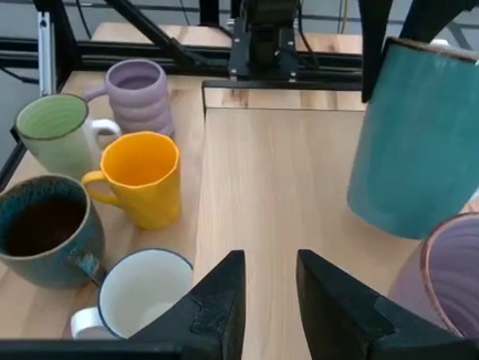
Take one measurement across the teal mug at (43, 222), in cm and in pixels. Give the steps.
Real span ≈ 11.2 cm
Opposite edges: (43, 176), (43, 286)
Span in pixels = 286 - 176 = 110 px
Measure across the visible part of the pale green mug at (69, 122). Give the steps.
Real span ≈ 9.6 cm
Opposite edges: (40, 163), (86, 101)
Span in pixels = √((86 - 40)² + (163 - 101)²) = 77 px
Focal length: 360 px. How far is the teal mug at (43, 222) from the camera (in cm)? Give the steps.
Distance = focal length · real span / span in pixels = 360 · 11.2 / 110 = 36.7 cm
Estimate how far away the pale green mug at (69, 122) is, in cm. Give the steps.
Distance = focal length · real span / span in pixels = 360 · 9.6 / 77 = 44.9 cm
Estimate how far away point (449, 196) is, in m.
0.215
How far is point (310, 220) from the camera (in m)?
0.304
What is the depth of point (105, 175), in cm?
39.1
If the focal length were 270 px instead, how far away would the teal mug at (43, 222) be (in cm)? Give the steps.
Distance = focal length · real span / span in pixels = 270 · 11.2 / 110 = 27.5 cm
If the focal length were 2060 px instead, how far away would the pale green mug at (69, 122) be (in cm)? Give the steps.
Distance = focal length · real span / span in pixels = 2060 · 9.6 / 77 = 256.8 cm
